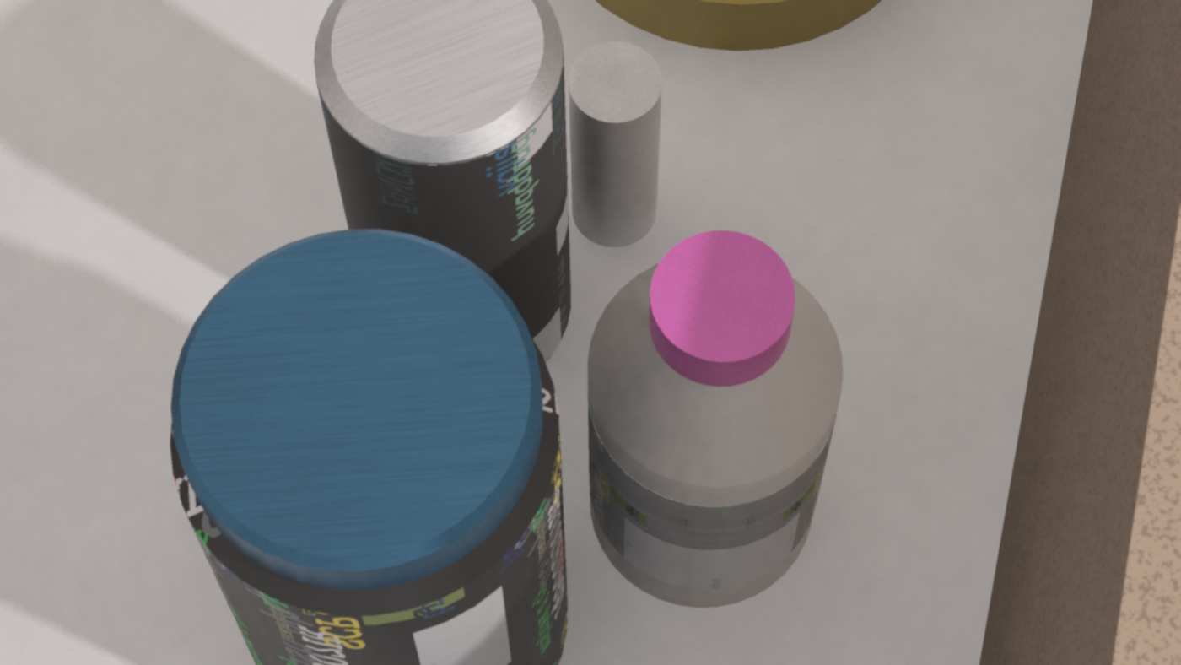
**Question:** From the camera's point of view, is the cylinder seen at x=614, y=142 or the jar seen at x=374, y=458 farther away?
**Answer:** the cylinder

**Question:** Let me know whether the bottle seen at x=709, y=420 is farther from the camera than 250 mm. Yes or no?
**Answer:** yes

**Question:** From the camera's point of view, how much farther is the surface at x=592, y=485 than the can seen at x=456, y=137?
**Answer:** 79 mm

**Question:** Is the surface at x=346, y=358 more distant from the camera than 1000 mm? Yes or no?
**Answer:** no

**Question:** Guess how far the surface at x=1171, y=365 is from the lens.
**Answer:** 388 mm

**Question:** Distance of the cylinder seen at x=614, y=142 relative to the can seen at x=456, y=137?
**Answer:** 92 mm

